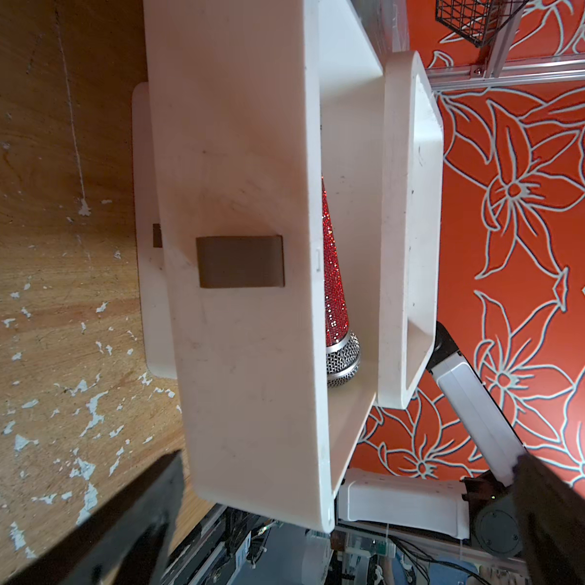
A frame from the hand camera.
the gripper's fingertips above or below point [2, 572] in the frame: Above.
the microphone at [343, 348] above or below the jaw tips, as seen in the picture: Above.
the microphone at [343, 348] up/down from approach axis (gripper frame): 0.07 metres down.
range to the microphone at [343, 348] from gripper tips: 0.16 metres.
